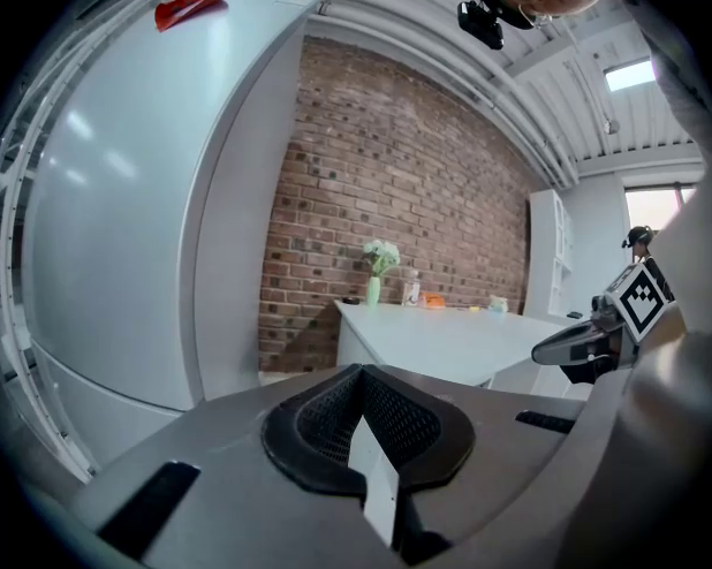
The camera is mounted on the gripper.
Q1. Compare the depth of pixel (497, 274) and pixel (356, 157); which is closer to the camera?
A1. It looks like pixel (356, 157) is nearer.

Q2. In this picture, how far from the camera is pixel (422, 355)? Answer in inches.
A2. Pixel (422, 355) sits about 12.6 inches away.

Q3. Work out how far pixel (478, 319) is from the camera's viewpoint. Answer in inches.
A3. It's 28.2 inches away.

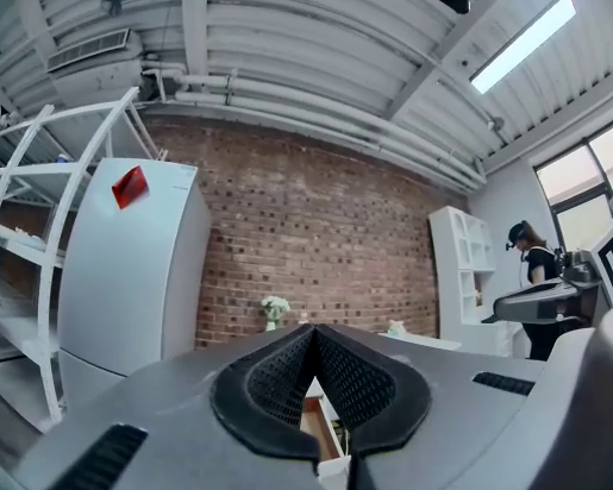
Q4. Compare the depth of pixel (413, 93) and pixel (426, 282); which is closer to the camera?
A4. It looks like pixel (413, 93) is nearer.

Q5. In this picture, how far from the camera is pixel (174, 129)? Answer in inches.
A5. Pixel (174, 129) sits about 48.7 inches away.

Q6. Work out how far pixel (180, 130) is from the camera's viewpoint. Answer in inches.
A6. It's 49.2 inches away.

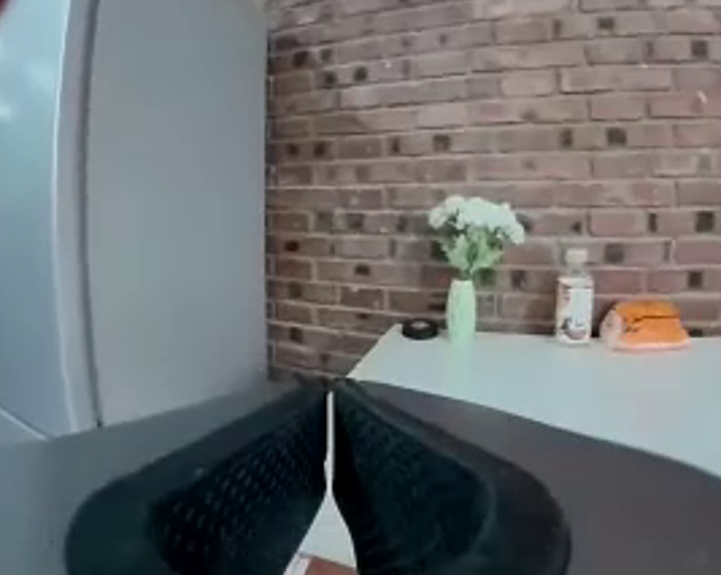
Q7. Compare the depth of pixel (14, 368) and pixel (665, 187); which is closer to the camera?
A7. It looks like pixel (14, 368) is nearer.

Q8. In this picture, how far from the camera is pixel (530, 179)? Answer in inches.
A8. Pixel (530, 179) sits about 30.8 inches away.

Q9. Work out how far pixel (206, 357) is from the camera's viewpoint. Answer in inches.
A9. It's 31.0 inches away.

